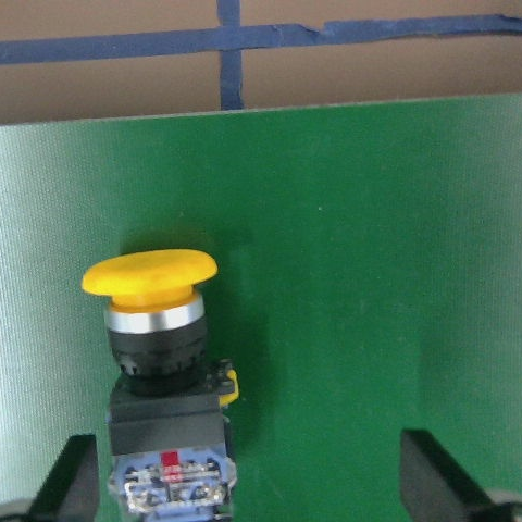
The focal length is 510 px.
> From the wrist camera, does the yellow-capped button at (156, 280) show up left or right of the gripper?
Left
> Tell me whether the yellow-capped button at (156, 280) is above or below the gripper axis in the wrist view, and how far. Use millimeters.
Up: 54 mm
